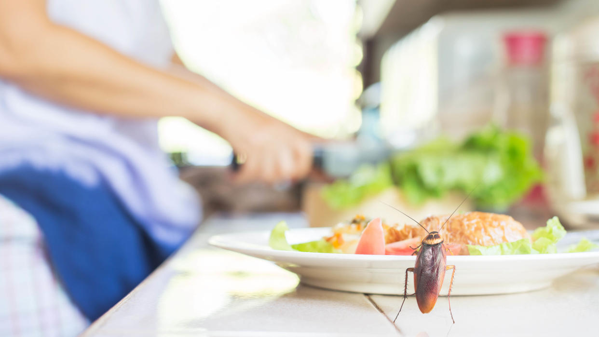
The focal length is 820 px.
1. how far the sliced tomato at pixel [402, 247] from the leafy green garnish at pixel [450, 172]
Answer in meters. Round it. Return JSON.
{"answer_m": 0.37}
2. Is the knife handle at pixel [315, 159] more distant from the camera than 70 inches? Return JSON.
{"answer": false}
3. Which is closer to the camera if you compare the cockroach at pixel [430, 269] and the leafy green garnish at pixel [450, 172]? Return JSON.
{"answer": "cockroach"}
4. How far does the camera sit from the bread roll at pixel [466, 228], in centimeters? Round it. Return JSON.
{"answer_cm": 48}
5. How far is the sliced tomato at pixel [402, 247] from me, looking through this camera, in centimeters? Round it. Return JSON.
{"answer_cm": 48}
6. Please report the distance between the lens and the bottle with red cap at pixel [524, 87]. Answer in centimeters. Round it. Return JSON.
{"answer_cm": 100}
